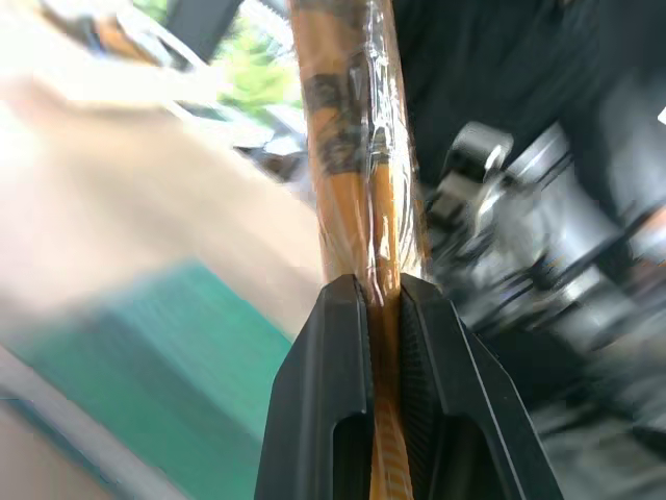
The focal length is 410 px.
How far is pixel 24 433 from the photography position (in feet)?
0.606

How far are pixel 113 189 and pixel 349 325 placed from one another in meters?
0.383

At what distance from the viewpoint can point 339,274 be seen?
3.70 inches

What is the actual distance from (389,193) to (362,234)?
0.038 feet

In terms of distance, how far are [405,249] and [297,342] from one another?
3.4 centimetres

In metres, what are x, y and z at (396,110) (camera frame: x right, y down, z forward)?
(0.016, -0.035, 0.100)

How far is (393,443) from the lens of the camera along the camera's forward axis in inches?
3.16

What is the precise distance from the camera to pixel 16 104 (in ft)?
1.243

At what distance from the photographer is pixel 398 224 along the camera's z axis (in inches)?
3.62

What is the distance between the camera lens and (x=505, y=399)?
0.062 m

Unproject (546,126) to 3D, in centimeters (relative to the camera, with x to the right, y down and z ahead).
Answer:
(44.0, -25.8, 83.8)

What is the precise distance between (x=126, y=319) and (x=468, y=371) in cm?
25.1

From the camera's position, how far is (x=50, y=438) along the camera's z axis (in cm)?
18.8

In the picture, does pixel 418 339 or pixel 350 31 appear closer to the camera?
pixel 418 339

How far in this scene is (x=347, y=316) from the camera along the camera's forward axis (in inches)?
2.93

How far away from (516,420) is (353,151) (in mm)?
64

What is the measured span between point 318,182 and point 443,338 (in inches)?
1.91

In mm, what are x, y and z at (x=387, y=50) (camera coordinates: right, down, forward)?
(14, -51, 103)

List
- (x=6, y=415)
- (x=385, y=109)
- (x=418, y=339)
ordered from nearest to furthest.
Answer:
1. (x=418, y=339)
2. (x=385, y=109)
3. (x=6, y=415)

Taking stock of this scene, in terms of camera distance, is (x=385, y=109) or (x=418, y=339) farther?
(x=385, y=109)

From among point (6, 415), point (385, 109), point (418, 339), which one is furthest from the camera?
point (6, 415)

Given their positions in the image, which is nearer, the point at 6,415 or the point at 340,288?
the point at 340,288

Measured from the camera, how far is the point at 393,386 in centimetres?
8.1
